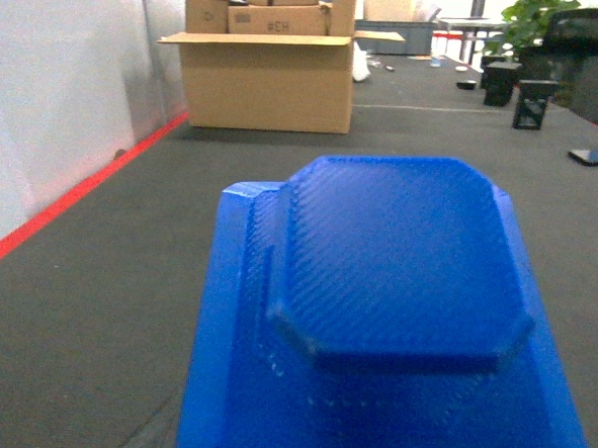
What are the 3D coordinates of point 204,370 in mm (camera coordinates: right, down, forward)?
(-17, 27, 76)

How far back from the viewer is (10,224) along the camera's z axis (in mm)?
688

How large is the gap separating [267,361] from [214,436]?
0.050 ft

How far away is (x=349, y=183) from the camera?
0.082 metres

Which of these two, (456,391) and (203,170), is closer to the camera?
(456,391)

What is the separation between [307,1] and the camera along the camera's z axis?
105.1 cm

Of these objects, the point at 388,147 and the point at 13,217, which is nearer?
the point at 13,217

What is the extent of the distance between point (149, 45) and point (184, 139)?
282 mm

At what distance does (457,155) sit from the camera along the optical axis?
99.8 cm

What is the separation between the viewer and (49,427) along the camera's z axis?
36.6 centimetres

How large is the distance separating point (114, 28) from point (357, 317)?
1.108 meters

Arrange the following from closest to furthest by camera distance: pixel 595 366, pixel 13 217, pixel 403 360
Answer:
1. pixel 403 360
2. pixel 595 366
3. pixel 13 217

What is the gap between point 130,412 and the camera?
1.236 feet

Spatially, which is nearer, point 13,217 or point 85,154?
point 13,217

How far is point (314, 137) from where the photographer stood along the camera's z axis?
1.129 metres

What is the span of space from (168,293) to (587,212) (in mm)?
737

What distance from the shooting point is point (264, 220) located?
92mm

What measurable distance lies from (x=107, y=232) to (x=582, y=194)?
2.934ft

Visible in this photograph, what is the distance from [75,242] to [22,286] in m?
0.116

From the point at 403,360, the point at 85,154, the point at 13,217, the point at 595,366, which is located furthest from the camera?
the point at 85,154

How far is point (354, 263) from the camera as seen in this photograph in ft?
0.225

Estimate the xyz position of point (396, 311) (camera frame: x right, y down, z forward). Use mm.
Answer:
(15, 14, 62)

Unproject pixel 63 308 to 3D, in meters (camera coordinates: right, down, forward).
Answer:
(-0.288, 0.104, 0.505)
